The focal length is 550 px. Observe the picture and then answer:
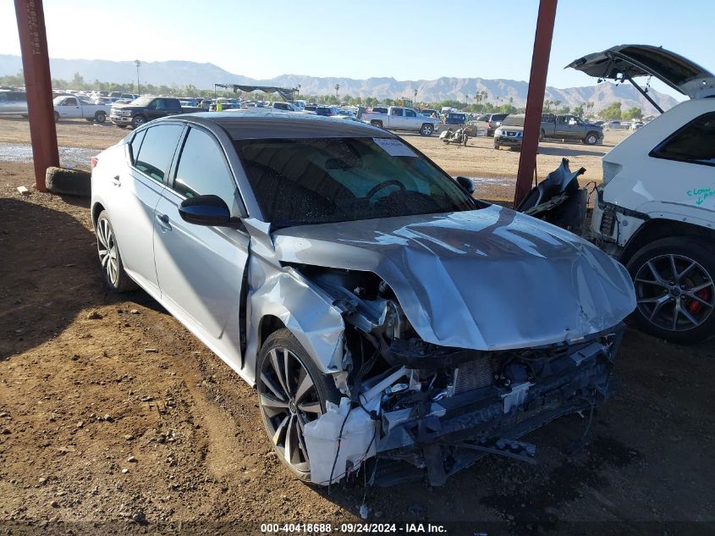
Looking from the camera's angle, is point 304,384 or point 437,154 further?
point 437,154

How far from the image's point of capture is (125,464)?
115 inches

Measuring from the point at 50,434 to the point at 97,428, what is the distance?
0.25m

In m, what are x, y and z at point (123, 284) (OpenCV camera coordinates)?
(-2.11, 0.15, 4.94)

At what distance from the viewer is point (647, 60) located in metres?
5.15

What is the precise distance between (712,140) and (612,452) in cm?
286

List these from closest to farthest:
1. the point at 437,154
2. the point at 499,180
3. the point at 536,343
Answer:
the point at 536,343, the point at 499,180, the point at 437,154

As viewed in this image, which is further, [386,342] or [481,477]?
[481,477]

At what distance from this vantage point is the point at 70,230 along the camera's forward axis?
725cm

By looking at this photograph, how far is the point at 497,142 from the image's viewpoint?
2684 cm

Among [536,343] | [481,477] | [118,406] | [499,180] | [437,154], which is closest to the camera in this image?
[536,343]

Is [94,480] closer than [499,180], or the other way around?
[94,480]

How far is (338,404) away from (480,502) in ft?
3.11

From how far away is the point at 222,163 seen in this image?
11.1 feet

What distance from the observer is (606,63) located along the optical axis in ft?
19.1

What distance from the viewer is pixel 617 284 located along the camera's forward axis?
3.02 meters

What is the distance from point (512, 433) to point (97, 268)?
4.83 m

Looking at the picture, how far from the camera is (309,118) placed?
4191mm

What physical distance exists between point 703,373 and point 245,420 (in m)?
3.43

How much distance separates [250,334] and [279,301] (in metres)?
0.45

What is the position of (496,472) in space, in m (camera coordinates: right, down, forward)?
(0.75, 1.10, 2.96)

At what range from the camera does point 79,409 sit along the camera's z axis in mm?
3385

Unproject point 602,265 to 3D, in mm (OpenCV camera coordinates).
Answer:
(1372, -14, 3068)
